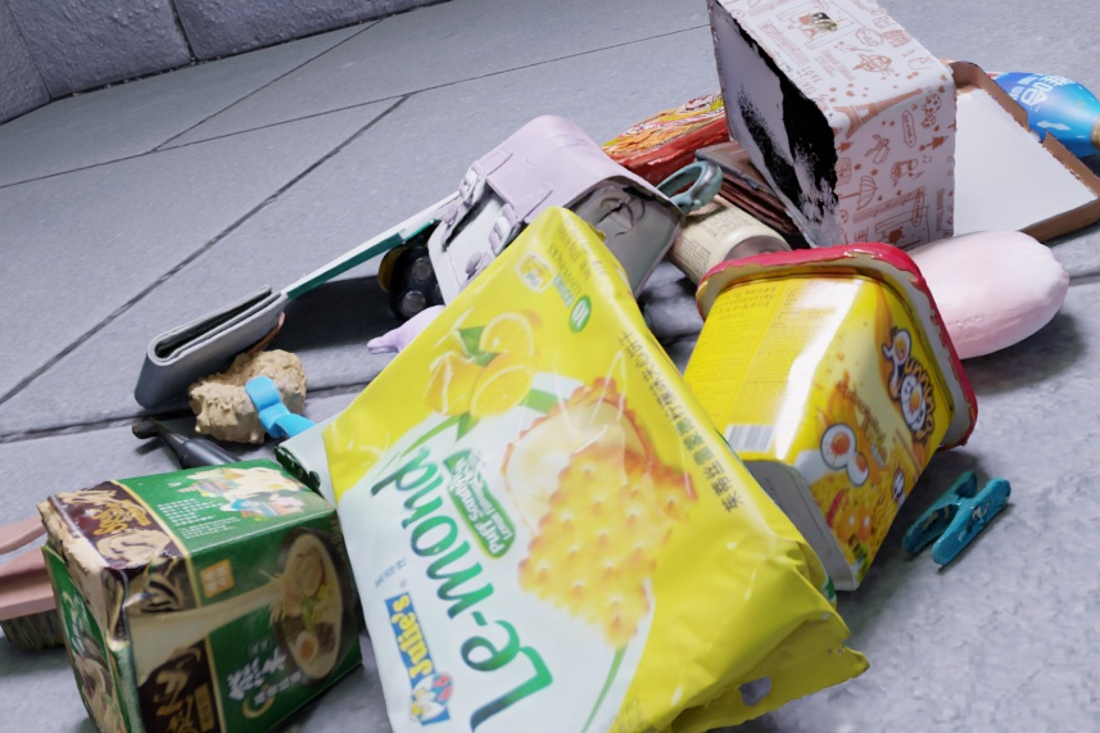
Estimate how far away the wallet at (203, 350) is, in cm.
84.9
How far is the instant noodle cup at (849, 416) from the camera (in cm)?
51.3
